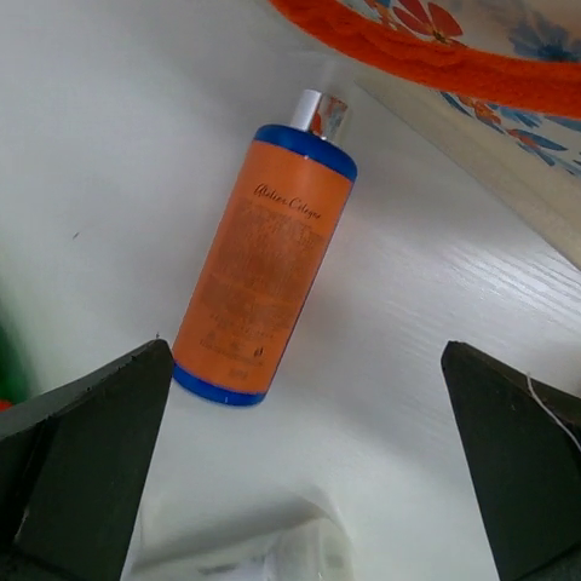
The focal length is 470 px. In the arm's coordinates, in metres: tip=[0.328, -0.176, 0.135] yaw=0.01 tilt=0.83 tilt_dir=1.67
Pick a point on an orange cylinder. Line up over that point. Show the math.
Orange cylinder: at (266, 272)
Where the gripper would land: (335, 319)
Error right in the image ≈ -0.030 m
Error up in the image ≈ 0.026 m
Image right, in the arm's axes = (cos(yaw), sin(yaw)) = (cos(0.01), sin(0.01)) = (1.000, 0.010)
Image up, in the arm's axes = (-sin(yaw), cos(yaw)) = (-0.010, 1.000)
Move = error right × image right + error up × image up = -0.030 × (1.000, 0.010) + 0.026 × (-0.010, 1.000) = (-0.030, 0.026) m
Goal = tip + move = (0.328, -0.176) + (-0.030, 0.026) = (0.298, -0.150) m
Distance to move = √((-0.030)² + 0.026²) = 0.040 m
Lined up to begin with (within 0.02 m)? 0.040 ≥ 0.02, so no
